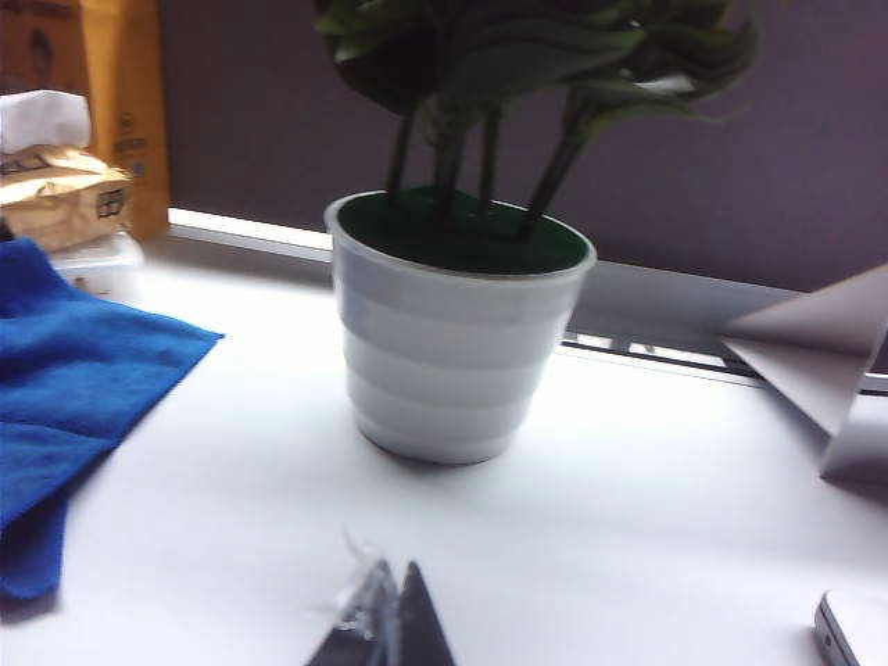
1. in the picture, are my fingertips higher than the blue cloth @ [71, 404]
No.
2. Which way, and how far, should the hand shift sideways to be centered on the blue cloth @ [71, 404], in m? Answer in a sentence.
The lateral move that lines the hand up with the blue cloth @ [71, 404] is 0.221 m to the left.
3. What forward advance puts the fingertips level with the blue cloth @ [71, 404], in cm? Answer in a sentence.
The gripper's remaining advance to be level with the blue cloth @ [71, 404] is 24.1 cm.
